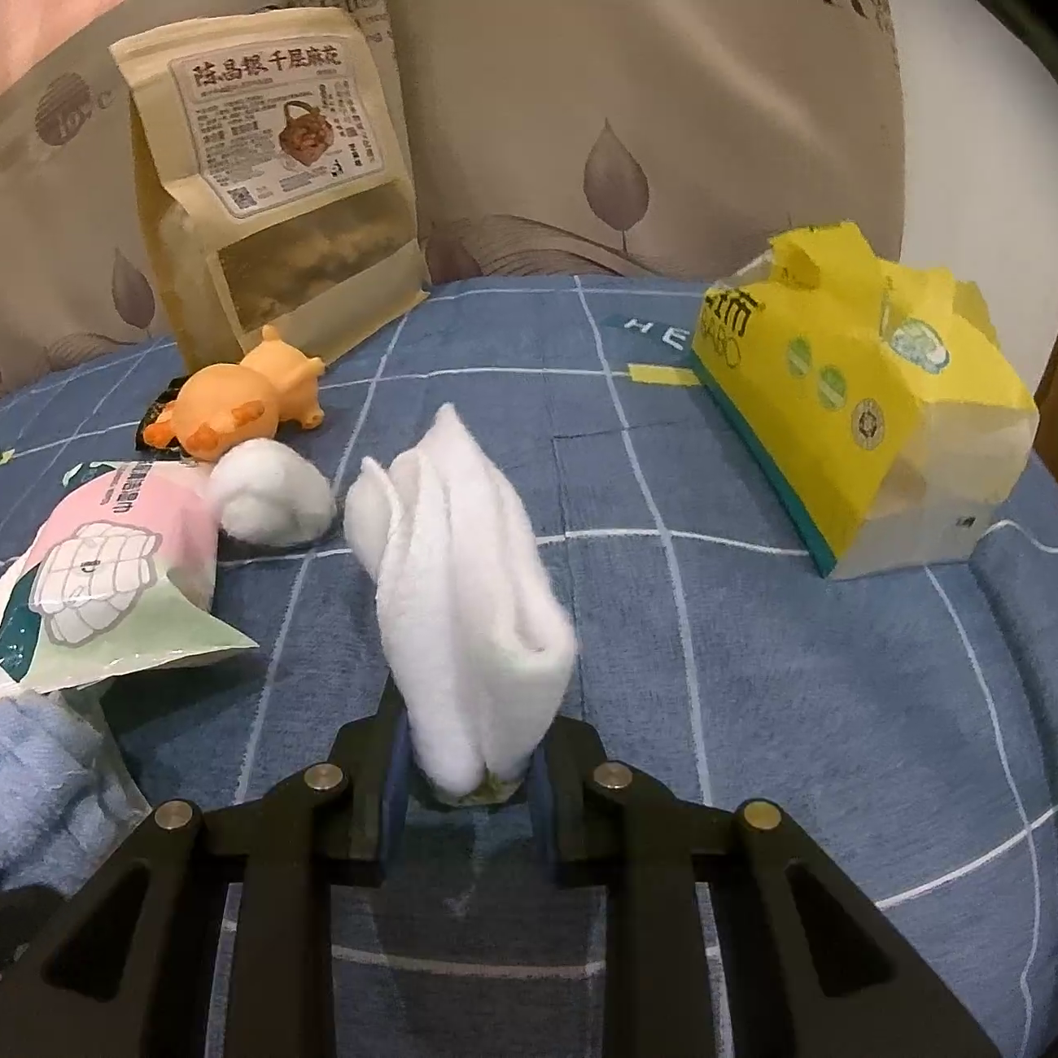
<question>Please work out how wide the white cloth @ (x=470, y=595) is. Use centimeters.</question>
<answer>3.3 centimeters</answer>
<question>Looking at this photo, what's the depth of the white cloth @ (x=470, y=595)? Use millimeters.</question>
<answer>86 millimeters</answer>
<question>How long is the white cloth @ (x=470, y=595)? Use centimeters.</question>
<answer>7.3 centimeters</answer>
